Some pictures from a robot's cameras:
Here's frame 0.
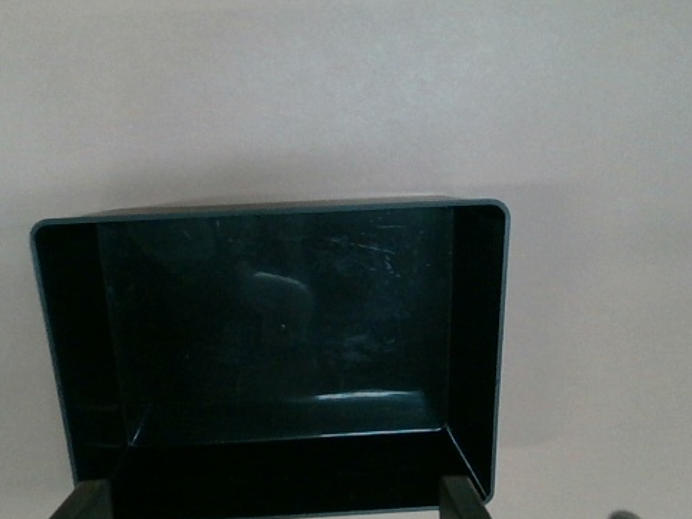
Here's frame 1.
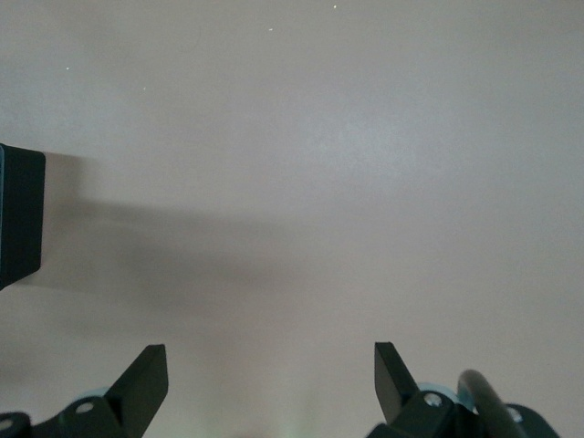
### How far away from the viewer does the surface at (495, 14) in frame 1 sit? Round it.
0.58 metres

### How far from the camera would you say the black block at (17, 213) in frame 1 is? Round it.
0.56 metres

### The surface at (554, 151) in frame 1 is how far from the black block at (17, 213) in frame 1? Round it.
0.90 metres

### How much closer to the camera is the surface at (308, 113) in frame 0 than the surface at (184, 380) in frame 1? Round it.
0.23 metres

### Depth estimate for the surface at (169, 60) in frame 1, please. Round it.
0.60 metres

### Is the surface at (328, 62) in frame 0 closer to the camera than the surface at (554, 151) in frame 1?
yes

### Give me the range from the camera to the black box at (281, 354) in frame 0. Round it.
0.47 metres

